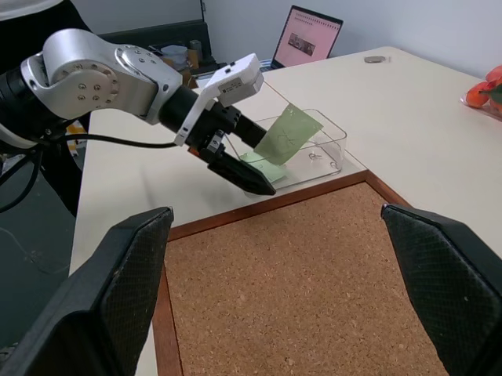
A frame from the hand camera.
The true width of the green note @ <295, 127> is 4.2 cm.
